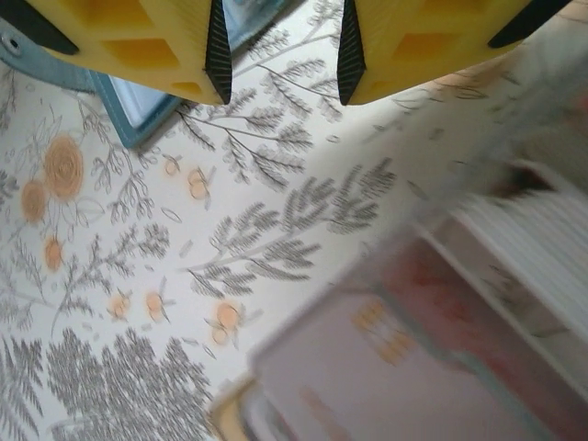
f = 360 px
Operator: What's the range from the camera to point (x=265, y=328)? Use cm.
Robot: Looks like 15.4 centimeters.
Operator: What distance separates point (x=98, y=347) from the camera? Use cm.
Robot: The camera is 21.0 centimeters from point (x=98, y=347).
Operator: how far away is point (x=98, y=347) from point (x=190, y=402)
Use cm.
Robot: About 7.3 centimeters, straight-line.
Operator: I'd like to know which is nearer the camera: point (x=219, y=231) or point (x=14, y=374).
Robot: Should be point (x=219, y=231).
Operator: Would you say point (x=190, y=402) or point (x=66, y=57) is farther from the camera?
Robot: Point (x=190, y=402) is further away.
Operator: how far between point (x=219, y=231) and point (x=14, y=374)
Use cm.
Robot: Estimated: 22.3 centimeters.
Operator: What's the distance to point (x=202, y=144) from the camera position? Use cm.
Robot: 16.4 centimeters, roughly.
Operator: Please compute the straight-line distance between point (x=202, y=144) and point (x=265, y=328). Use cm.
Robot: About 8.7 centimeters.
